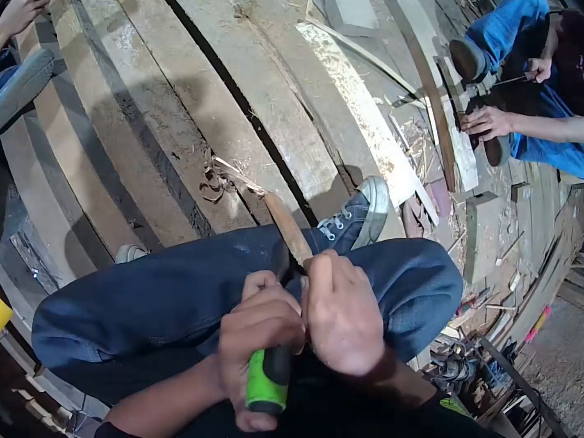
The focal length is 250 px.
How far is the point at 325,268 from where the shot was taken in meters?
0.23

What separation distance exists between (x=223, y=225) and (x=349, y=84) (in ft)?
1.30

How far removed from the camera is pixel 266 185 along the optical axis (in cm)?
41.5

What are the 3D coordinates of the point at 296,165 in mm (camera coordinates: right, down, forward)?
(9, -90, 418)

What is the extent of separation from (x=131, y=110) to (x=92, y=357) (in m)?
0.41

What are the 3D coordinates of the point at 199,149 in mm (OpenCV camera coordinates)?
(-149, -116, 385)

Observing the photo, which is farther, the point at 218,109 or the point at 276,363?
the point at 218,109

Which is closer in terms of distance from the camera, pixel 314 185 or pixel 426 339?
pixel 426 339

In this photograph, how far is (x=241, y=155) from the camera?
39.6cm

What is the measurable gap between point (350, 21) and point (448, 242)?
667 millimetres

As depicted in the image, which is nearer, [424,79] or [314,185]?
[314,185]

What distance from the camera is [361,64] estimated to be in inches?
20.14

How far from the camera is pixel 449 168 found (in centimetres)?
59.9

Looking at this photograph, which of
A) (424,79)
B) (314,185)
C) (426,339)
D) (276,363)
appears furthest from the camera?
(424,79)

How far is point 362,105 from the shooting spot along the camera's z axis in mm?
498

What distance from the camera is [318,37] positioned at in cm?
44.6

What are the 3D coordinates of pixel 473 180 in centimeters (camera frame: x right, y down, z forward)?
(53.7, -11.8, 59.2)

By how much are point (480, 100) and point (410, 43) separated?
1.124 ft

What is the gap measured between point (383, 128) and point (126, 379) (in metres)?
0.66

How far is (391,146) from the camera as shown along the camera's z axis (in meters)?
0.54

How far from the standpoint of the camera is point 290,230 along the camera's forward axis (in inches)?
12.73

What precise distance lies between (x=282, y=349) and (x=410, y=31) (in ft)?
2.44

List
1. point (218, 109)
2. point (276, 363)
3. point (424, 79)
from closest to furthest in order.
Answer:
point (276, 363) → point (218, 109) → point (424, 79)
